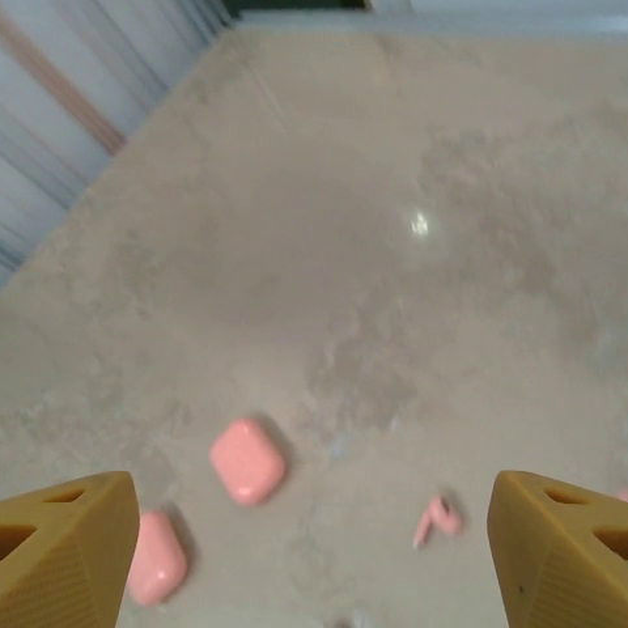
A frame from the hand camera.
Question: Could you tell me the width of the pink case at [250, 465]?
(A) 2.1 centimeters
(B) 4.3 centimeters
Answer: B

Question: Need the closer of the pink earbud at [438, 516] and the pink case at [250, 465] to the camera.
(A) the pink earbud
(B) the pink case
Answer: A

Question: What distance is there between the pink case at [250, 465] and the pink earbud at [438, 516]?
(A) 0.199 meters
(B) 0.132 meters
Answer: B

